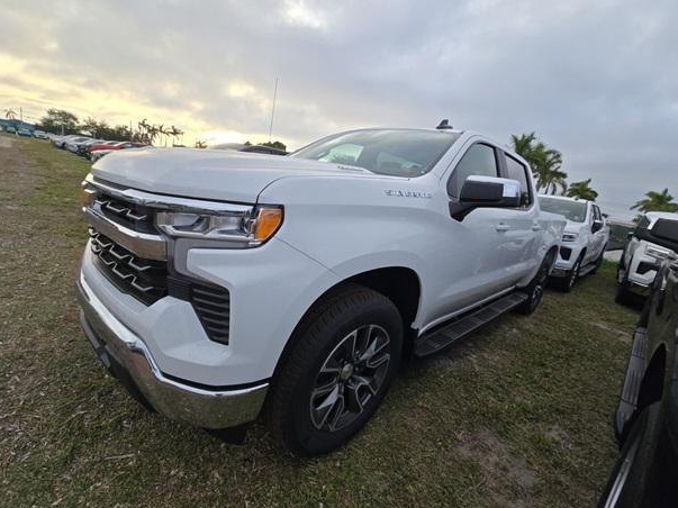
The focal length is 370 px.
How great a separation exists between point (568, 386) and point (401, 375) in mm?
1496

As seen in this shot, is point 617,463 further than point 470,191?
No

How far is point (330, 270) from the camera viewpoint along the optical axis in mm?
1618

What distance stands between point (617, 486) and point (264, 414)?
5.12ft

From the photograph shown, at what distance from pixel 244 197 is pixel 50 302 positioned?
2854mm

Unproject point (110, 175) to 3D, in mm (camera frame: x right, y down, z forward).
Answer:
(-1091, -375, 1768)

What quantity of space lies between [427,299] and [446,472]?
0.95 m

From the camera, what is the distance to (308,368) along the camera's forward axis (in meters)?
1.65

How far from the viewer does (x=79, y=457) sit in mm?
1811

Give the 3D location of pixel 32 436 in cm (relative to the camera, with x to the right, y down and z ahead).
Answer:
(-157, 93, 190)

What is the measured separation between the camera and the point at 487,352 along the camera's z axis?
351 cm

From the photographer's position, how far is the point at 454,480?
1.99 metres

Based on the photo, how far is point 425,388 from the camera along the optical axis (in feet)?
9.02

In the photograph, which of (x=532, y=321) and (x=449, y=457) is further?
(x=532, y=321)

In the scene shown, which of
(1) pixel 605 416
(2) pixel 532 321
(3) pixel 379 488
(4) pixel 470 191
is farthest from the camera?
(2) pixel 532 321

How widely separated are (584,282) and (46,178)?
48.3 ft

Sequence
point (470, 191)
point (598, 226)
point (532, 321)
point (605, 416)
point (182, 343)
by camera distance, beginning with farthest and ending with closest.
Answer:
point (598, 226)
point (532, 321)
point (605, 416)
point (470, 191)
point (182, 343)

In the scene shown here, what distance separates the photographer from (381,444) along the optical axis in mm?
2151

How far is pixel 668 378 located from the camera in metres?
1.23

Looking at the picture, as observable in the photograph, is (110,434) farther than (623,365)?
No

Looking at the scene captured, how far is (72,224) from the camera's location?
5.99m

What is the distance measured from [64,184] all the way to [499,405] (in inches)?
476

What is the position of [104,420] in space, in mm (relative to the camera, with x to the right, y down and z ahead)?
(-1295, 920, 2050)
